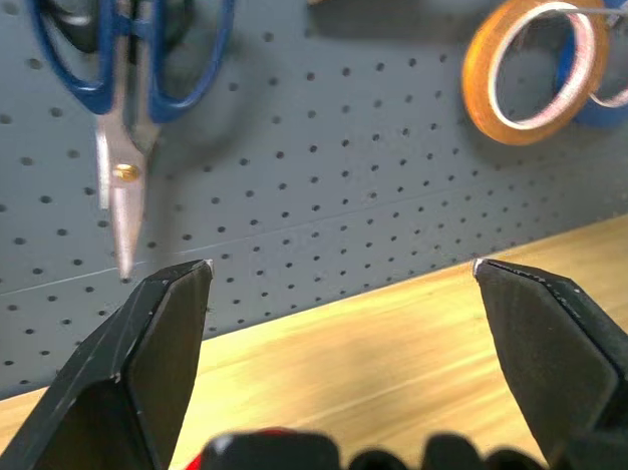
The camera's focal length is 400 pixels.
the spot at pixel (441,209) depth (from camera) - 13.9 inches
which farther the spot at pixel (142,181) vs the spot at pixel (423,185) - the spot at pixel (423,185)
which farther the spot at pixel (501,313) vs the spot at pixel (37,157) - the spot at pixel (37,157)
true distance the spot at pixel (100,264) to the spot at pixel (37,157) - 3.2 inches
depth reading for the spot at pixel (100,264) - 10.5 inches
